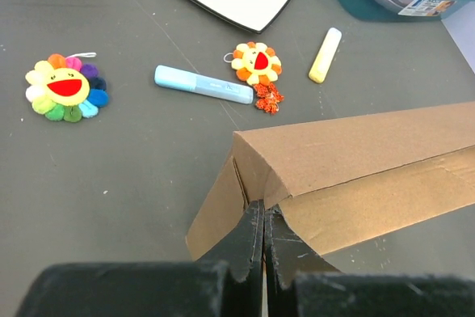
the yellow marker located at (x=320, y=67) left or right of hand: right
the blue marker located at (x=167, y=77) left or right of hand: left
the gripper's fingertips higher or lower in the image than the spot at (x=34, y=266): higher
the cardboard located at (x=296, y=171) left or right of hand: right
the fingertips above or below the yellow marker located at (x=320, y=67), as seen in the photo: below
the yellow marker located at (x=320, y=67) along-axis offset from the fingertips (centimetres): 32.5
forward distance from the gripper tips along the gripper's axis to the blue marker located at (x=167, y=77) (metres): 0.227
